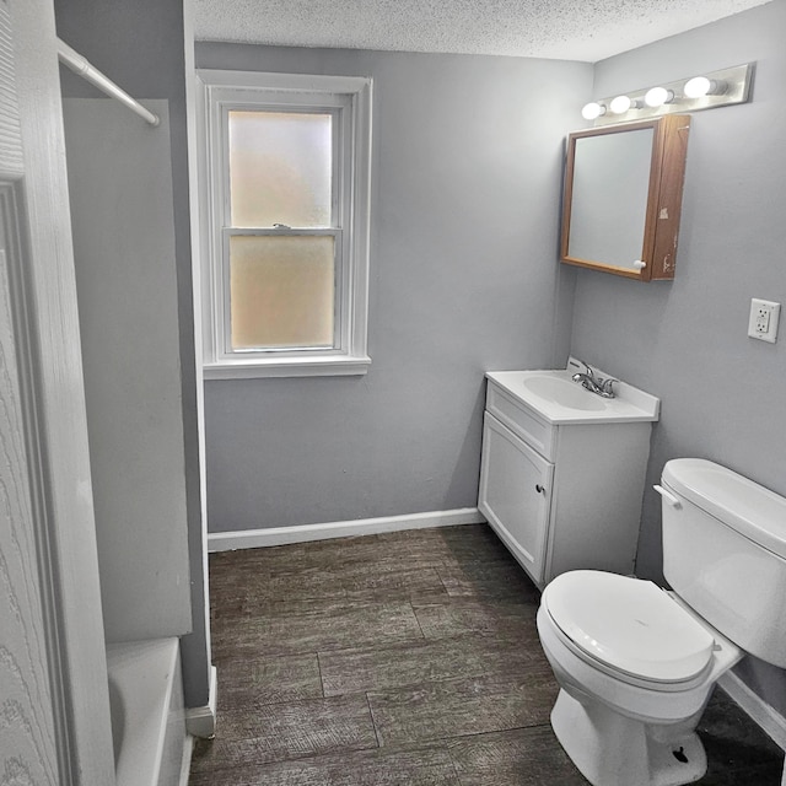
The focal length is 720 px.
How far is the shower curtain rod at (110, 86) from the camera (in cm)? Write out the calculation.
Opposite edges: (56, 47), (158, 125)
Actual size ≈ 21.3 cm
Apparent size = √((158 - 56)² + (125 - 47)²) = 128 px
Depth = focal length · actual size / apparent size = 720 · 21.3 / 128 = 119.8 cm
